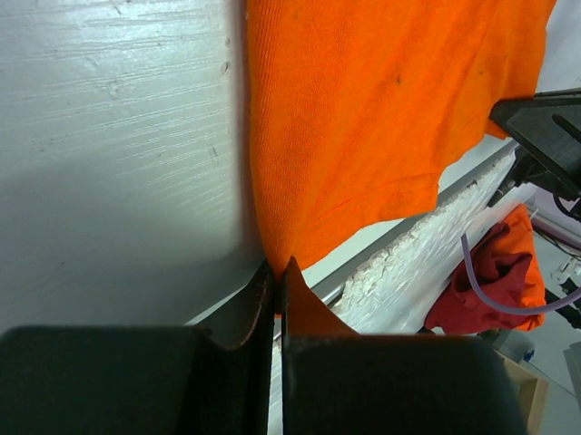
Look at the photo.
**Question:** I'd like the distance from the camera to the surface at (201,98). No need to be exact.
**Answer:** Approx. 8 cm.

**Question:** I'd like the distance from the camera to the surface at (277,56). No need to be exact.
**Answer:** Approx. 9 cm.

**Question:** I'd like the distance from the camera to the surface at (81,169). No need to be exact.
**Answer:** Approx. 7 cm.

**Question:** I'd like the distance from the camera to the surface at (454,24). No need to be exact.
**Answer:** Approx. 14 cm.

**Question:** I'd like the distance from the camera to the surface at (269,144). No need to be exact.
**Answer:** Approx. 10 cm.

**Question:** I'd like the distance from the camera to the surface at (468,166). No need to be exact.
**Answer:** Approx. 29 cm.

